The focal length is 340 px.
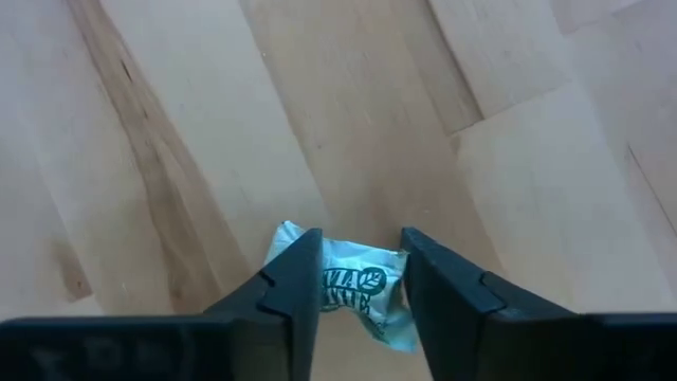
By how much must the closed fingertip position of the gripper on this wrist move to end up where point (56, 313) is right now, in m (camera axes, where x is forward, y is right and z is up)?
(0.003, -0.103, -0.022)

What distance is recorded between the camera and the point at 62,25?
105 mm

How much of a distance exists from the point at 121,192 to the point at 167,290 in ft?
0.112

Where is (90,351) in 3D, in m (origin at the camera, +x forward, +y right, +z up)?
(0.034, -0.025, -0.016)

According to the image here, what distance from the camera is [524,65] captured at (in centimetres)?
9.2

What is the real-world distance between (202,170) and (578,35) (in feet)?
0.364

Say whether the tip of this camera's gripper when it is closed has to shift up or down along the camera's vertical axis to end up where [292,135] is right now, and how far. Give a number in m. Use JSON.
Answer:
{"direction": "up", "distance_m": 0.034}

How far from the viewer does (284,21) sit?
98mm

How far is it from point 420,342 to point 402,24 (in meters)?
0.088

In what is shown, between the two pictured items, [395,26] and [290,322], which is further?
[395,26]

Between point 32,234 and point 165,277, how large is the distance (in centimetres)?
4.7

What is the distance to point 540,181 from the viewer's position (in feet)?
0.309

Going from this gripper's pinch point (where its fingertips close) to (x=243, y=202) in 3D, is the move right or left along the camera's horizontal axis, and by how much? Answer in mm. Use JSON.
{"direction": "left", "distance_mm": 38}

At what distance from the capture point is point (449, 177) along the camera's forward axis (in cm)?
9.6

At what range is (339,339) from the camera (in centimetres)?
10.3

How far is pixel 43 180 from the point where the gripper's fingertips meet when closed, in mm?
106

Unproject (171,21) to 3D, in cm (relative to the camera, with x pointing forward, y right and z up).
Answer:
(10.1, -4.8, 5.0)

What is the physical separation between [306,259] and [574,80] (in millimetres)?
85

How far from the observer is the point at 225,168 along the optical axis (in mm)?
103

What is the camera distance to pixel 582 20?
0.295 feet

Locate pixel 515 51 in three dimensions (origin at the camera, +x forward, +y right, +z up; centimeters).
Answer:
(9.2, 4.9, 3.7)

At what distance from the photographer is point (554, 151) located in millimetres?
93

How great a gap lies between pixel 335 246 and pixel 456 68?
5.9cm

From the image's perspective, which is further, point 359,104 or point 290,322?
point 359,104

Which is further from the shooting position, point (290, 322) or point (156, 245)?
point (156, 245)
